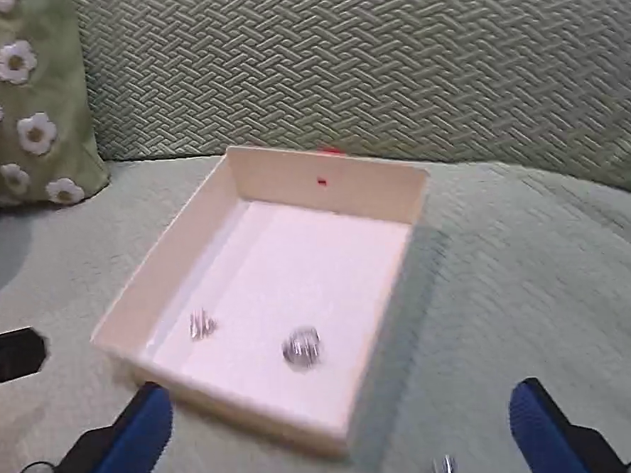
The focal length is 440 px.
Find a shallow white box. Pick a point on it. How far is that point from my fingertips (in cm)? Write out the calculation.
Where the fingertips would meet: at (340, 379), depth: about 12.9 cm
Shallow white box: at (286, 241), depth: about 34.8 cm
Ahead = object depth - fingertip depth = 34.8 - 12.9 = 21.9 cm
Right of the fingertips: about -4.1 cm
Down from the fingertips: about -5.1 cm
Distance = sqrt(ahead^2 + right^2 + down^2) = sqrt(21.9^2 + (-4.1)^2 + (-5.1)^2) = 22.9 cm
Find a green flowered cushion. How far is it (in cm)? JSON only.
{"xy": [2, 10], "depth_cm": 29.1}
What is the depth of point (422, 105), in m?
0.374
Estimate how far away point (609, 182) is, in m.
0.364
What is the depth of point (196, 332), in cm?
30.0
